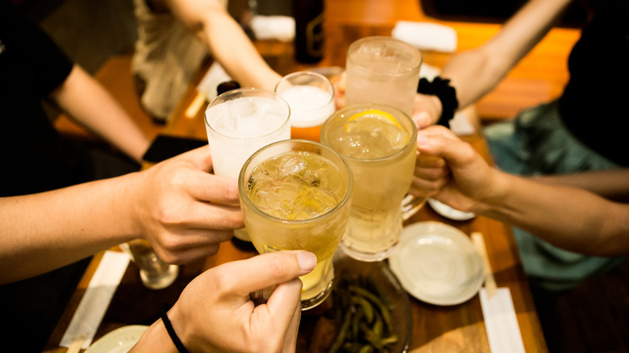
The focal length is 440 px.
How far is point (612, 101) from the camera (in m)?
0.700
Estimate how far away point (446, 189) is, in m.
0.536
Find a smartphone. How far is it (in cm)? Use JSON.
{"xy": [170, 147], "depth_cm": 61.6}
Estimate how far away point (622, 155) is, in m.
0.726
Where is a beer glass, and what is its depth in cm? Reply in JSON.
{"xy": [307, 102], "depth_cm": 53.3}
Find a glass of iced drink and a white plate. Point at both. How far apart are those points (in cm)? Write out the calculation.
Glass of iced drink: at (297, 205), depth ≈ 36.8 cm
White plate: at (437, 263), depth ≈ 55.4 cm
Difference across the image ≈ 19.0 cm
Depth difference = 55.4 - 36.8 = 18.6 cm
Distance = √(difference across the image² + depth difference²) = √(19.0² + 18.6²) = 26.6 cm
